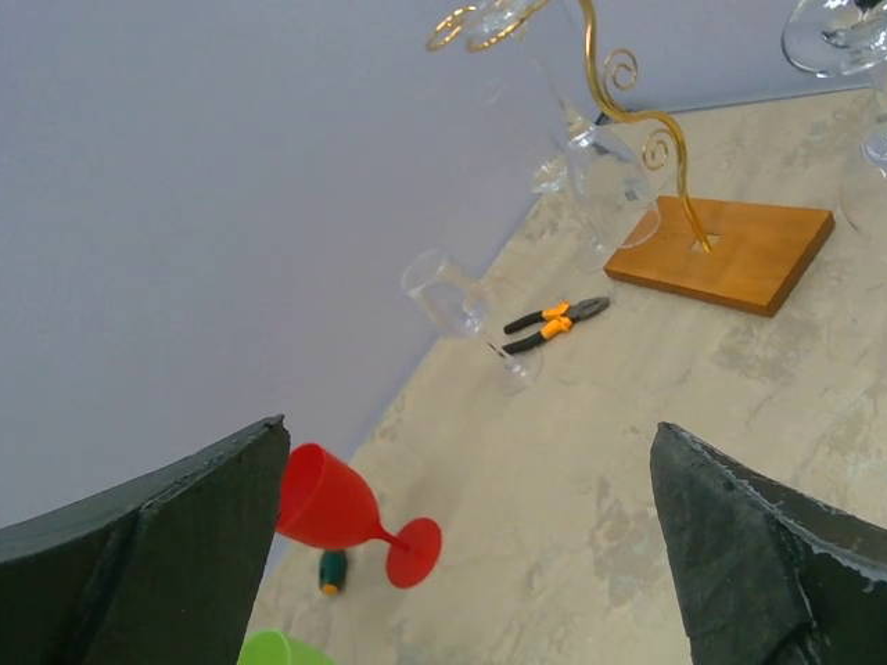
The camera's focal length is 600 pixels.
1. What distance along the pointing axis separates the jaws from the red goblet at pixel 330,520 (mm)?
144 mm.
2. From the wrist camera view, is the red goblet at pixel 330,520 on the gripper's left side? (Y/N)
Y.
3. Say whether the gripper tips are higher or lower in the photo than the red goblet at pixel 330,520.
Higher.
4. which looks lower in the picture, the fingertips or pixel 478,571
Pixel 478,571.
